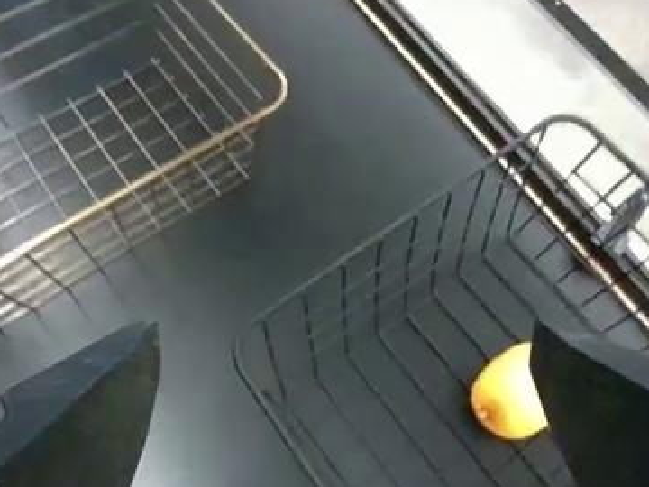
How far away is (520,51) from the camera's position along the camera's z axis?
168.1 cm

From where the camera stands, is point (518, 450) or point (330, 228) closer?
point (518, 450)

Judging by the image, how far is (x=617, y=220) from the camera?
18.80 inches

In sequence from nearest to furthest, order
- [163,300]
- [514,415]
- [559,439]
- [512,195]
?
[559,439], [514,415], [163,300], [512,195]

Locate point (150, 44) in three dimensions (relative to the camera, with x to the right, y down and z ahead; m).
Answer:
(-0.167, -0.190, 0.560)

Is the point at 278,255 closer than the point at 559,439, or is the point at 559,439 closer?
the point at 559,439

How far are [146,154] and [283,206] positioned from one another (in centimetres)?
12.8

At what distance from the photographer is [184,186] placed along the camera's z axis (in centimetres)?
49.6

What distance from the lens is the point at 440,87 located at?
55.8 cm

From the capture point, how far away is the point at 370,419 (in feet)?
1.39

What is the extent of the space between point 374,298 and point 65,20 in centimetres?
40.3

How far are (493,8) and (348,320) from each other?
5.137ft

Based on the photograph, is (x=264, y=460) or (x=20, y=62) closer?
(x=264, y=460)

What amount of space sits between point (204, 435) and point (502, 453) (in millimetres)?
212

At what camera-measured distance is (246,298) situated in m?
0.46

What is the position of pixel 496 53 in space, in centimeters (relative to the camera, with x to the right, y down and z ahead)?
(48.1, -53.2, 167.2)

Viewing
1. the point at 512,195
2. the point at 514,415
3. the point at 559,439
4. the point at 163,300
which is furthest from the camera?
the point at 512,195

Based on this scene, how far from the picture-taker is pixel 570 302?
469 mm

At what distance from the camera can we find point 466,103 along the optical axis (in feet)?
1.79

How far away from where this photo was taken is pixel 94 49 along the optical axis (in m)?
0.55

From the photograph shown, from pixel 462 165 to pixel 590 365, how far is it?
1.477 ft

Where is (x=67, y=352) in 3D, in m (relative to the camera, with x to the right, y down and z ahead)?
(-0.191, 0.081, 0.429)

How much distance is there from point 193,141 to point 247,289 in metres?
0.15
